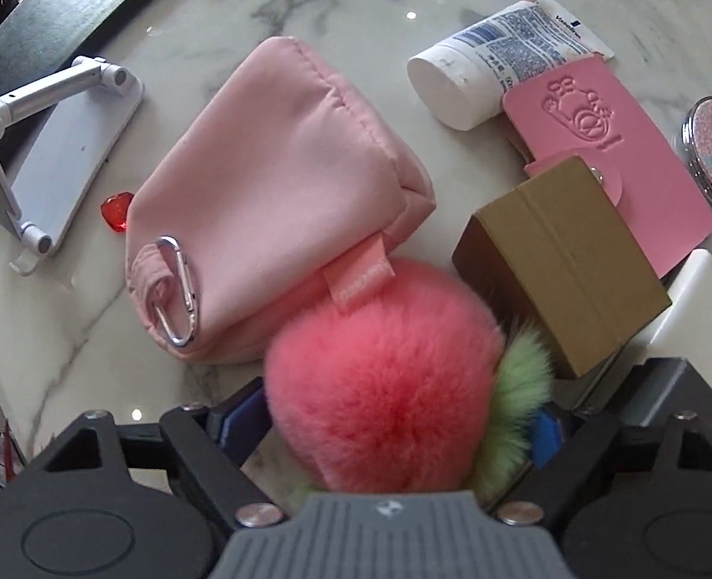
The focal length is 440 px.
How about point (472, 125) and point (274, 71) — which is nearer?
point (274, 71)

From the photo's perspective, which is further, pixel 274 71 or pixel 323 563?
pixel 274 71

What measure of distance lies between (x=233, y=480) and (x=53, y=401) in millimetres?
191

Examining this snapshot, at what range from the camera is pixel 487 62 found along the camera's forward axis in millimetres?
161

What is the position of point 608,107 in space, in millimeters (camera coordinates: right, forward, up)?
(106, 155, 79)

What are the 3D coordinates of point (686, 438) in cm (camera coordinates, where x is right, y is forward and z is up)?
(6.7, 6.9, -3.2)

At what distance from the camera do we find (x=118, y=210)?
190mm

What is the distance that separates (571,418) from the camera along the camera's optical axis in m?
0.09

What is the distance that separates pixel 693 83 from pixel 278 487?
0.927 feet

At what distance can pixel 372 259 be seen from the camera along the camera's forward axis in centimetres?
11.8

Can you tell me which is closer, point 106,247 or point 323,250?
point 323,250

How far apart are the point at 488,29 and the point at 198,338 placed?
0.17 metres

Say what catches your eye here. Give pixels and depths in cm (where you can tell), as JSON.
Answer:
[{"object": "pink fabric pouch", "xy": [274, 190], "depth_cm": 12.9}, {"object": "cream tube", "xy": [493, 58], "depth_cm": 16.2}, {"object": "fluffy pink peach pompom", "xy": [381, 391]}, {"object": "white phone stand", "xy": [47, 159], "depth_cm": 20.6}]

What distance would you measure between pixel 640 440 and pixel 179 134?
0.23 meters

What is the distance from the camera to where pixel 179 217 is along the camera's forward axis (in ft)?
0.47

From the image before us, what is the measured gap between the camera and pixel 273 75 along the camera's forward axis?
126mm

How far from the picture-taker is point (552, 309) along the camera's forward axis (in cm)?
10.6

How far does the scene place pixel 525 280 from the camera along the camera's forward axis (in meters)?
0.11
